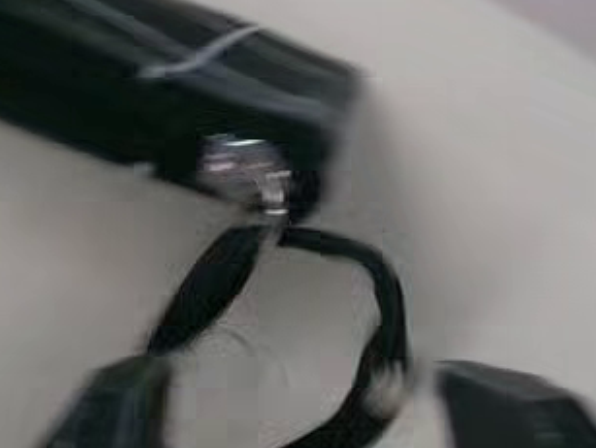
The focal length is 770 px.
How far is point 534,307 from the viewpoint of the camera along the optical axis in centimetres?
20.0

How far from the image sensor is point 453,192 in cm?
21.8

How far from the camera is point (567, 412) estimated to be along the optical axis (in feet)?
0.26

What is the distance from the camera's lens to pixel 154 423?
0.08 meters

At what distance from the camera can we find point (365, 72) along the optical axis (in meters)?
0.24

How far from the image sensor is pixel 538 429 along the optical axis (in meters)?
0.08

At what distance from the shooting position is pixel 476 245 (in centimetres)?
20.8

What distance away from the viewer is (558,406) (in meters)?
0.08
